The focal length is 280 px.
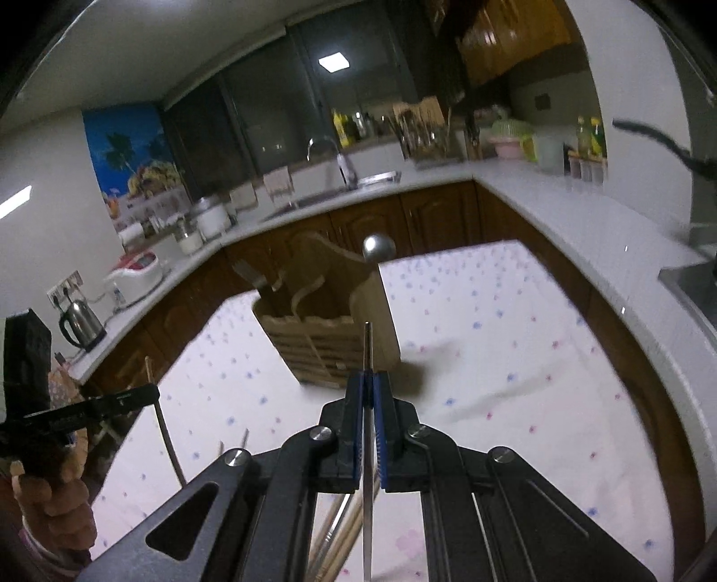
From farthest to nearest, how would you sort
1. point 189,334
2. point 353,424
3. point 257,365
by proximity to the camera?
point 189,334 > point 257,365 > point 353,424

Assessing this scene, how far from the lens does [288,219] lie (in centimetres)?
131.9

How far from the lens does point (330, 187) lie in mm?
1720

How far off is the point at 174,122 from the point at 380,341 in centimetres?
276.0

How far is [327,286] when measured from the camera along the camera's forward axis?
0.321 meters

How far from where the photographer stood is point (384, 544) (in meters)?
0.172

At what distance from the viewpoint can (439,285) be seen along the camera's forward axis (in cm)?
48.3

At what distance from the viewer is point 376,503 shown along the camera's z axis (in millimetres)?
210

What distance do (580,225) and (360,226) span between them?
1.028 m

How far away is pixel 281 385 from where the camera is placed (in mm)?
386

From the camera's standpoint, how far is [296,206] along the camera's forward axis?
1664 millimetres

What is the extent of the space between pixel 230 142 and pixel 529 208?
220.5 centimetres

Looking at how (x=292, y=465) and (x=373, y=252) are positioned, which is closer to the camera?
(x=292, y=465)

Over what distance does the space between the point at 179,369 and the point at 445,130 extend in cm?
160.6

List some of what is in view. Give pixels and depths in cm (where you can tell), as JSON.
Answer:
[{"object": "rice cooker", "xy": [135, 271], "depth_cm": 94.1}, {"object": "flowered cloth", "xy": [516, 358], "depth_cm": 29.4}, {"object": "electric kettle", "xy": [83, 323]}, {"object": "utensil holder", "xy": [327, 340], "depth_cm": 29.5}, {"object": "counter", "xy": [538, 211], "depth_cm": 51.5}, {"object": "metal chopstick", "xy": [368, 448]}]

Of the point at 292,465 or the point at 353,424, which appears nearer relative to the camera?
the point at 292,465

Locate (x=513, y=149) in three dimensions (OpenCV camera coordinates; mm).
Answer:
(798, -849, 1145)

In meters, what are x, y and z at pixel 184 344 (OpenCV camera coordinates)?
(-0.874, 0.183, 1.131)
